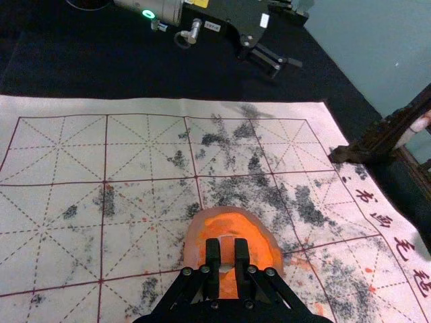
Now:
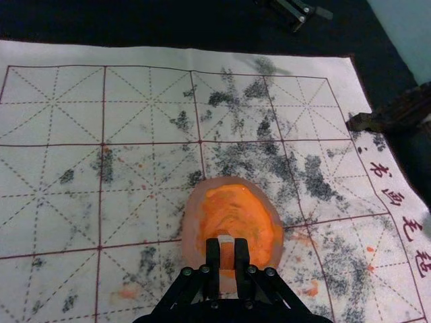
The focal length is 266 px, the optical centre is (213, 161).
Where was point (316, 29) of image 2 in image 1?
[292, 81]
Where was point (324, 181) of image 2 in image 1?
[316, 208]
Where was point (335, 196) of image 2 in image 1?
[327, 222]
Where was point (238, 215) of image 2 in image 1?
hidden
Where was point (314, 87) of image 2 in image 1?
[295, 127]
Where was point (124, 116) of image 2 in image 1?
[125, 156]
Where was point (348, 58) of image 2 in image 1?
[322, 103]
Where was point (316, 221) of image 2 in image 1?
[313, 246]
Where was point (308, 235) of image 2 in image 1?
[307, 259]
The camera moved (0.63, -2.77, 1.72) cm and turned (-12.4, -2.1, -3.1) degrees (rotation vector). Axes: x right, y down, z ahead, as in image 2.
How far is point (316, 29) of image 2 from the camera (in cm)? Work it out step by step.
In image 1: (292, 81)
Lens distortion: small
Without the rotation = (292, 81) rotated by (12.4, 2.1, 3.1) degrees = (317, 17)
Disparity in y = 17 − 29 = -12 px
Pixels from centre = 17 − 161 = -144 px
Depth = (focal length × move down − pixels from centre × move ahead) ÷ disparity = (266 × (-2.77) − (-144) × 1.72) ÷ (-12) = (-736.82 − (-247.68)) ÷ (-12) = -489.14 ÷ (-12) = 40.8 cm
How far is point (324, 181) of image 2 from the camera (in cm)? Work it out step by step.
In image 1: (316, 208)
Lens distortion: small
Without the rotation = (316, 208) rotated by (12.4, 2.1, 3.1) degrees = (324, 156)
Disparity in y = 156 − 181 = -25 px
Pixels from centre = 156 − 161 = -5 px
Depth = (focal length × move down − pixels from centre × move ahead) ÷ disparity = (266 × (-2.77) − (-5) × 1.72) ÷ (-25) = (-736.82 − (-8.6)) ÷ (-25) = -728.22 ÷ (-25) = 29.1 cm
